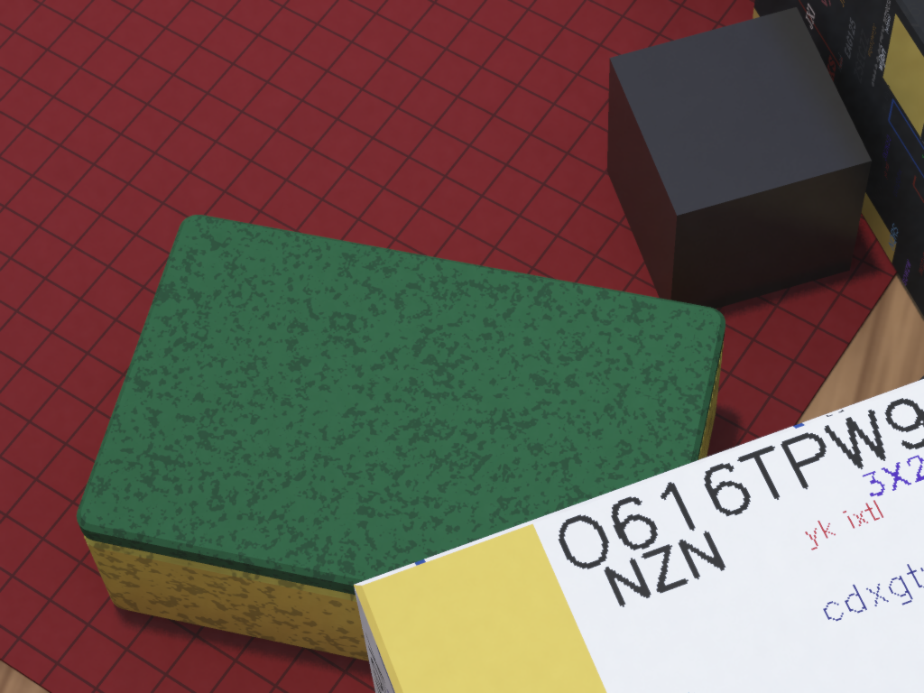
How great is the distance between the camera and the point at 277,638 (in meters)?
0.431

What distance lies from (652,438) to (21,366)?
0.456 feet

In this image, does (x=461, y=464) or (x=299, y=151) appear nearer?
(x=461, y=464)

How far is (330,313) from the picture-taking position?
42.7cm

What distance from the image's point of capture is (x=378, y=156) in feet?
1.611

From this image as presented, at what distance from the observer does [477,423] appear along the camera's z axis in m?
0.414

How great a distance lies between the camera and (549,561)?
0.854ft

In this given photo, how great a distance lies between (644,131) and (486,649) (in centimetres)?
20.5

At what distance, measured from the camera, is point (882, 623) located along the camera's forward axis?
255 millimetres

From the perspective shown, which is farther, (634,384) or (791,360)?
(791,360)

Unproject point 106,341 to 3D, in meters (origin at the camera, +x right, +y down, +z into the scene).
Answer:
(-0.074, -0.001, 0.470)

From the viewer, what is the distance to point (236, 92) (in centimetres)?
50.1

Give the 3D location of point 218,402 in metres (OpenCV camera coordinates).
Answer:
(-0.045, 0.010, 0.418)

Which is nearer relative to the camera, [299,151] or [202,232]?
[202,232]

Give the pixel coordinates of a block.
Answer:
(735, 161)

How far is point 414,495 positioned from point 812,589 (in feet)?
0.516

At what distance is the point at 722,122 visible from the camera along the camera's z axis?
443mm

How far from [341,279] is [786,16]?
106 mm
